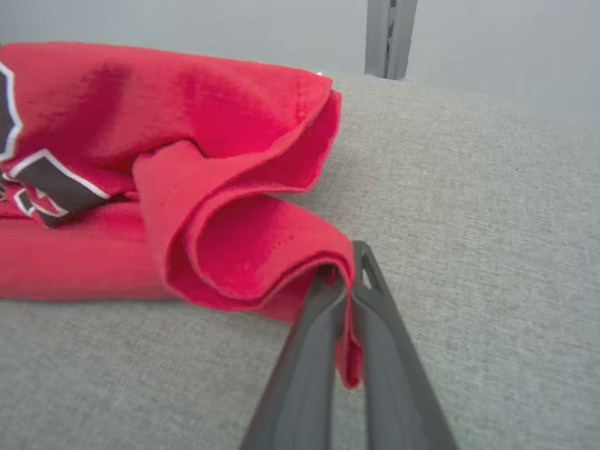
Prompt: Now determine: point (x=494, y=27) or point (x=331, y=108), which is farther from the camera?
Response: Point (x=494, y=27)

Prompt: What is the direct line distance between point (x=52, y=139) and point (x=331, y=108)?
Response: 12.2 cm

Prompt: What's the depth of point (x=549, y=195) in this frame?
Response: 15.8 cm

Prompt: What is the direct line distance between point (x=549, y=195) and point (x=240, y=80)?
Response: 17.4 cm

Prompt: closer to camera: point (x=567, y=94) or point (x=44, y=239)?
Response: Point (x=44, y=239)

